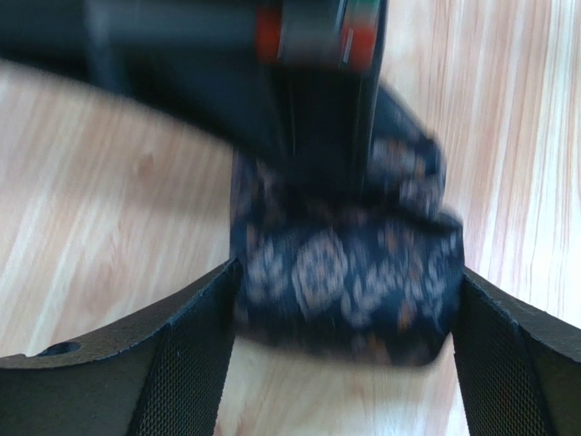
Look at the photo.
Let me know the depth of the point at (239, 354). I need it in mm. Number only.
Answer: 165
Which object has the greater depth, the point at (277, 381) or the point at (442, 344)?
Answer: point at (277, 381)
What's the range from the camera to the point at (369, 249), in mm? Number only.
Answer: 124
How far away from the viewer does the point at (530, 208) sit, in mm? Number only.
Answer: 173
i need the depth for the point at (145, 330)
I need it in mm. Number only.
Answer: 90
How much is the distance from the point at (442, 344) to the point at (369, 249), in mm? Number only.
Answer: 35
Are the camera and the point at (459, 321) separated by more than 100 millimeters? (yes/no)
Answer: yes
